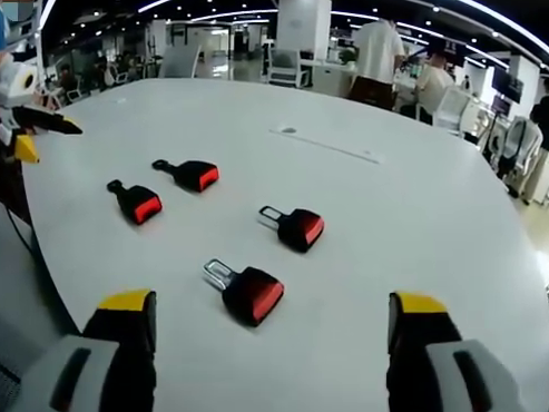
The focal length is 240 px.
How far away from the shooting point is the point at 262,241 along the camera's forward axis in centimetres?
29.9

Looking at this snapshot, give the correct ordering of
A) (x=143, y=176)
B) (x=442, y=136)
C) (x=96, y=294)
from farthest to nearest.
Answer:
(x=442, y=136) > (x=143, y=176) > (x=96, y=294)

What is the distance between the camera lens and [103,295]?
203 millimetres

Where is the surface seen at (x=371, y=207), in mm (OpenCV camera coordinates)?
(162, 4, 370)

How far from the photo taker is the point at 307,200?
37.2 cm

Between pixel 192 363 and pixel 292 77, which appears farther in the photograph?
pixel 292 77

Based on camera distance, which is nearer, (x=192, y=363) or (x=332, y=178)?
(x=192, y=363)

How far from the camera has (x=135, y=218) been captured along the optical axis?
28.5cm

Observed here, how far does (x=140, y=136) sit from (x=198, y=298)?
51.2cm

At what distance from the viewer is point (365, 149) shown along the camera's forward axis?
55.7cm

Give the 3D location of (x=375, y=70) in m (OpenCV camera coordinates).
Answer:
(1.135, -1.453, 2.091)

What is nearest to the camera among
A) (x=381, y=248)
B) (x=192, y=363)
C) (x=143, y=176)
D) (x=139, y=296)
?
(x=139, y=296)

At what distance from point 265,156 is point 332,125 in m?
0.32

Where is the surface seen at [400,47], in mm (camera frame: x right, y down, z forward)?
(1445, -1730, 1900)

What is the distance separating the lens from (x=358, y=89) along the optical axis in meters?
2.35

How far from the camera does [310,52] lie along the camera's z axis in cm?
416.4

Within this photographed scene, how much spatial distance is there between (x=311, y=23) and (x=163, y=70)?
397.6 cm

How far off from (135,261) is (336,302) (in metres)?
0.24

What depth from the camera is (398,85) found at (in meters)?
2.31

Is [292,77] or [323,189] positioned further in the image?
[292,77]

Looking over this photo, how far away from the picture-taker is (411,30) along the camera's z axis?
398.4 cm

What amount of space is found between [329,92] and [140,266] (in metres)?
3.24

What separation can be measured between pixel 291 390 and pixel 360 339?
0.09 metres
